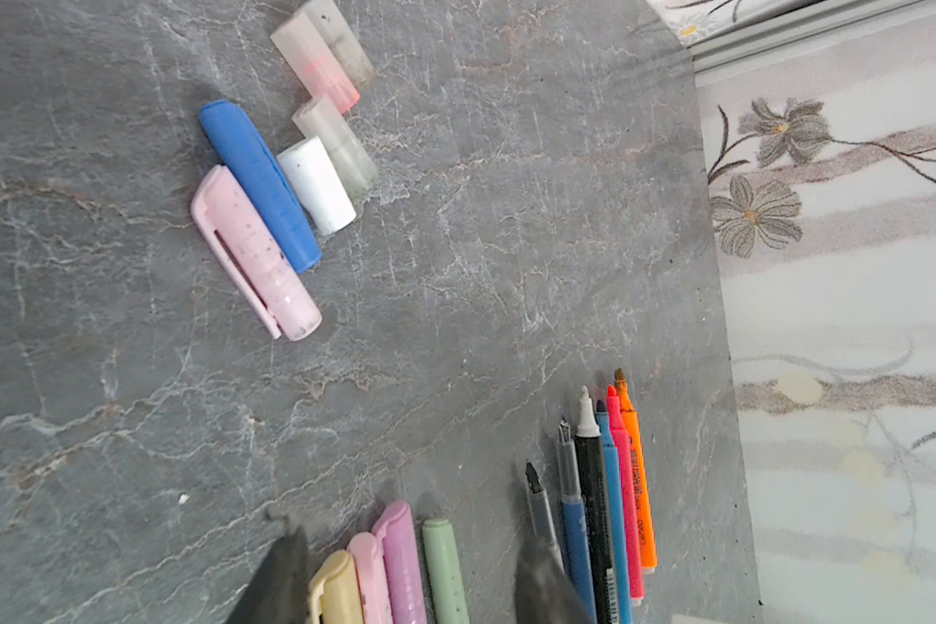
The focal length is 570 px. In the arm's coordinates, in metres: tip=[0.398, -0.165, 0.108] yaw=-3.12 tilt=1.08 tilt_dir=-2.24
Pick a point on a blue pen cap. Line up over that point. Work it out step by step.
Blue pen cap: pixel (227, 123)
Spot straight below the gripper: (147, 506)
Error right in the picture: about 0.005 m
Error up in the picture: about 0.102 m
Picture right, in the arm's axes = (cos(yaw), sin(yaw)) = (cos(-3.12), sin(-3.12)) = (-1.000, -0.022)
Picture up, in the arm's axes = (-sin(yaw), cos(yaw)) = (0.022, -1.000)
Move = error right * picture right + error up * picture up = 0.005 * (-1.000, -0.022) + 0.102 * (0.022, -1.000) = (-0.003, -0.102) m
Target = tip + move = (0.398, -0.165) + (-0.003, -0.102) = (0.395, -0.267) m
Length of the move = sqrt((-0.003)^2 + (-0.102)^2) = 0.102 m
Lined up before the move (within 0.02 m)? 0.102 >= 0.02, so no
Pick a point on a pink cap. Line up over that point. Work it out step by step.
Pink cap: pixel (233, 229)
Spot straight below the gripper: (147, 506)
Error right in the picture: about 0.012 m
Error up in the picture: about 0.072 m
Picture right, in the arm's axes = (cos(yaw), sin(yaw)) = (cos(-3.12), sin(-3.12)) = (-1.000, -0.022)
Picture up, in the arm's axes = (-sin(yaw), cos(yaw)) = (0.022, -1.000)
Move = error right * picture right + error up * picture up = 0.012 * (-1.000, -0.022) + 0.072 * (0.022, -1.000) = (-0.010, -0.072) m
Target = tip + move = (0.398, -0.165) + (-0.010, -0.072) = (0.388, -0.237) m
Length of the move = sqrt((-0.010)^2 + (-0.072)^2) = 0.073 m
Lined up before the move (within 0.02 m)? 0.073 >= 0.02, so no
